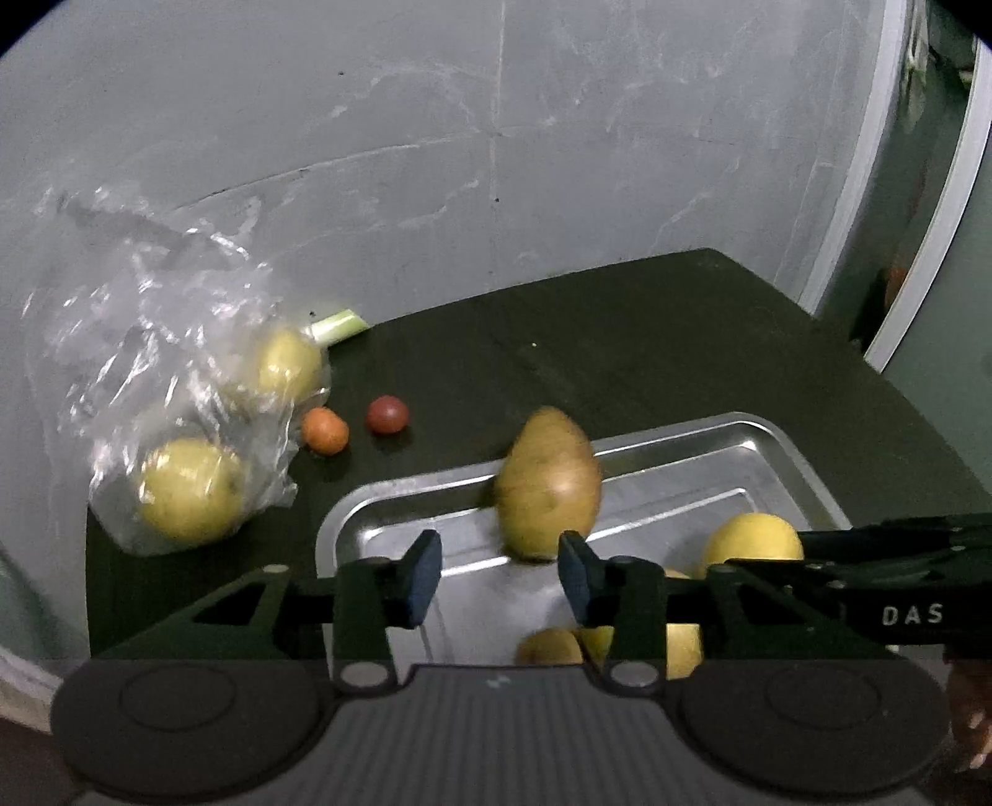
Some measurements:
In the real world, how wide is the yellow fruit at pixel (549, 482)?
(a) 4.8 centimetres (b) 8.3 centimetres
a

